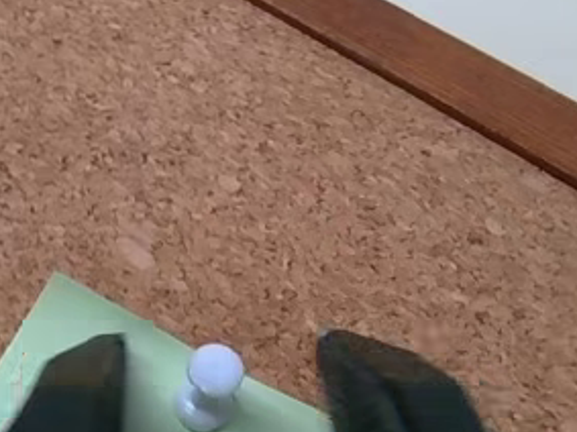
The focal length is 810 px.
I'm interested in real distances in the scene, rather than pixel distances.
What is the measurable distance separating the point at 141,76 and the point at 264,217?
3.6cm

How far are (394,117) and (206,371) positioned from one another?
2.85 inches

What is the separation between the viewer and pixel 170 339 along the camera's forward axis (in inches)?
4.24

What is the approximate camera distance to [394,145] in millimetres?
145

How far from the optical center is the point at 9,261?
110 millimetres

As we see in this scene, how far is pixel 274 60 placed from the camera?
0.152 m

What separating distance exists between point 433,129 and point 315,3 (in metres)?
0.035

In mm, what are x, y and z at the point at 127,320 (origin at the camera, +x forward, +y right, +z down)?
(108, -22, 14)

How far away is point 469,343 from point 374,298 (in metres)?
0.015

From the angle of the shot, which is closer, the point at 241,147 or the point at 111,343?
the point at 111,343

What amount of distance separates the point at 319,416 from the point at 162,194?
0.042 metres

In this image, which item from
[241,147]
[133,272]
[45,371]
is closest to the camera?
[45,371]

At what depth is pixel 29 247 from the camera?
0.369ft

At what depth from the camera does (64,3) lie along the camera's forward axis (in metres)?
0.148

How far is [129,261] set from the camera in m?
0.115

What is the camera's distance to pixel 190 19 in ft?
0.504

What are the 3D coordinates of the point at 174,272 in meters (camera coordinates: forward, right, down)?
(0.116, -0.017, 0.008)

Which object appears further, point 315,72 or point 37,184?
point 315,72

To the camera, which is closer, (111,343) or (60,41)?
(111,343)

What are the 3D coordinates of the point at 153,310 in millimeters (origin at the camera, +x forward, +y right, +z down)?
(111, -19, 13)

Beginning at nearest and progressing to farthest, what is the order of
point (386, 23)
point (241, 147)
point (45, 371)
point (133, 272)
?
1. point (45, 371)
2. point (133, 272)
3. point (241, 147)
4. point (386, 23)

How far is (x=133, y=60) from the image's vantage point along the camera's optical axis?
14.3 cm
